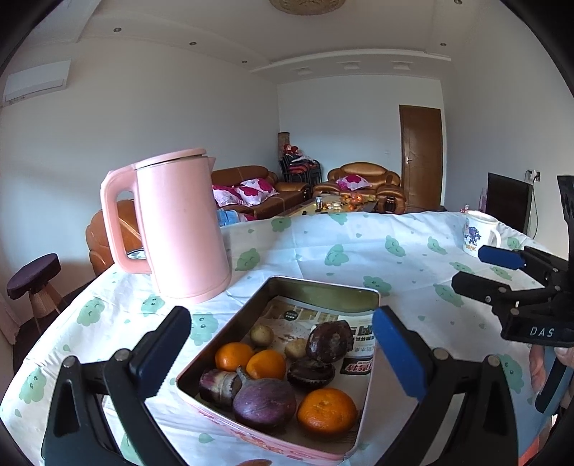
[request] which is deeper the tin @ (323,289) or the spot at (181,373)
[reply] the tin @ (323,289)
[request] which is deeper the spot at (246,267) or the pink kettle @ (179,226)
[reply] the spot at (246,267)
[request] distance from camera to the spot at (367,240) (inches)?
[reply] about 18.3 in
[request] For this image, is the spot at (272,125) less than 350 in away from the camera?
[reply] yep
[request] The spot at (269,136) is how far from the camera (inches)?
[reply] about 161.0 in
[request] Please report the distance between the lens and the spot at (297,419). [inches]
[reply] about 5.2 in
